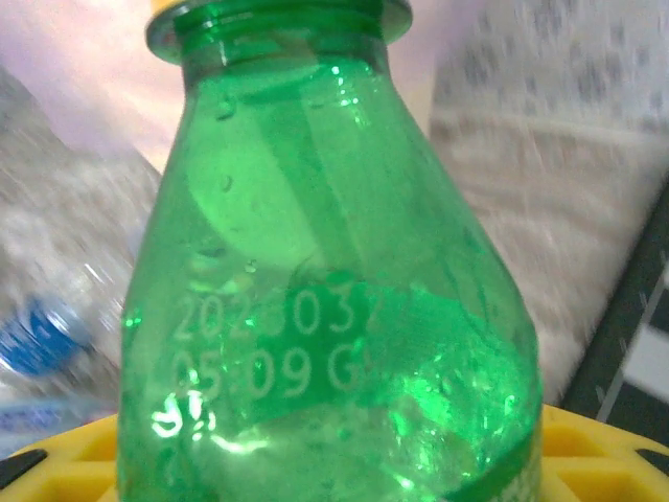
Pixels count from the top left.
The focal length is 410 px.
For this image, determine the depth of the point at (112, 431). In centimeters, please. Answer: 6.9 cm
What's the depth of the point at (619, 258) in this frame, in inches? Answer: 13.7 in
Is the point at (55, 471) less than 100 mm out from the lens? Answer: yes
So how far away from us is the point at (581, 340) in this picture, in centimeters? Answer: 32.3 cm
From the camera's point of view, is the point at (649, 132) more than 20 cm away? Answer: yes
